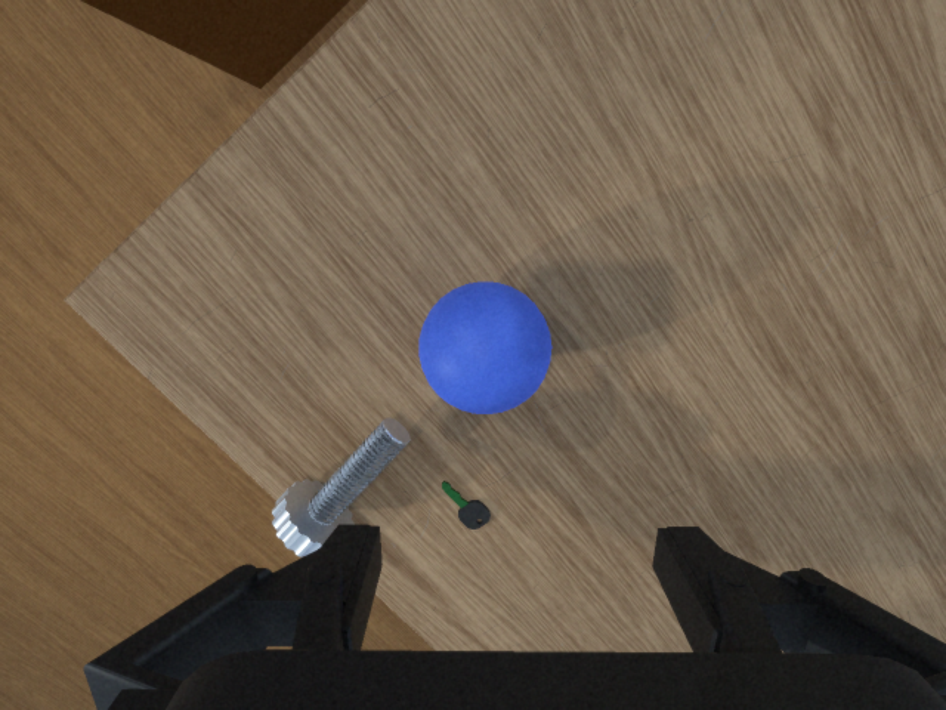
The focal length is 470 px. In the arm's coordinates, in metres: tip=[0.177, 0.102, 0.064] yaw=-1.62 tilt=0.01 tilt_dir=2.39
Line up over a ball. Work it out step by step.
Ball: at (485, 348)
Where the gripper would land: (498, 378)
Offset right in the image ≈ -0.007 m
Offset up in the image ≈ 0.014 m
Image right, in the arm's axes = (cos(yaw), sin(yaw)) = (cos(-1.62), sin(-1.62)) = (-0.049, -0.999)
Image up, in the arm's axes = (-sin(yaw), cos(yaw)) = (0.999, -0.049)
Move = offset right × image right + offset up × image up = -0.007 × (-0.049, -0.999) + 0.014 × (0.999, -0.049) = (0.014, 0.006) m
New position = tip + move = (0.177, 0.102) + (0.014, 0.006) = (0.191, 0.108) m
Distance to move = √(0.014² + 0.006²) = 0.015 m
Lined up before moving (within 0.02 m)? 0.015 < 0.02, so yes
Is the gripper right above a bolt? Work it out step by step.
Bolt: at (321, 511)
Where the gripper would land: (498, 378)
Offset right in the image ≈ -0.098 m
Offset up in the image ≈ -0.095 m
Image right, in the arm's axes = (cos(yaw), sin(yaw)) = (cos(-1.62), sin(-1.62)) = (-0.049, -0.999)
Image up, in the arm's axes = (-sin(yaw), cos(yaw)) = (0.999, -0.049)
Move = offset right × image right + offset up × image up = -0.098 × (-0.049, -0.999) + (-0.095) × (0.999, -0.049) = (-0.090, 0.103) m
New position = tip + move = (0.177, 0.102) + (-0.090, 0.103) = (0.087, 0.205) m
Distance to move = √((-0.090)² + 0.103²) = 0.137 m
Lined up (within 0.02 m)? 0.137 ≥ 0.02, so no
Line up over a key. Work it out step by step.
Key: at (469, 509)
Where the gripper would land: (498, 378)
Offset right in the image ≈ -0.014 m
Offset up in the image ≈ -0.116 m
Image right, in the arm's axes = (cos(yaw), sin(yaw)) = (cos(-1.62), sin(-1.62)) = (-0.049, -0.999)
Image up, in the arm's axes = (-sin(yaw), cos(yaw)) = (0.999, -0.049)
Move = offset right × image right + offset up × image up = -0.014 × (-0.049, -0.999) + (-0.116) × (0.999, -0.049) = (-0.115, 0.020) m
New position = tip + move = (0.177, 0.102) + (-0.115, 0.020) = (0.062, 0.122) m
Distance to move = √((-0.115)² + 0.020²) = 0.117 m
Lined up before moving (within 0.02 m)? 0.117 ≥ 0.02, so no
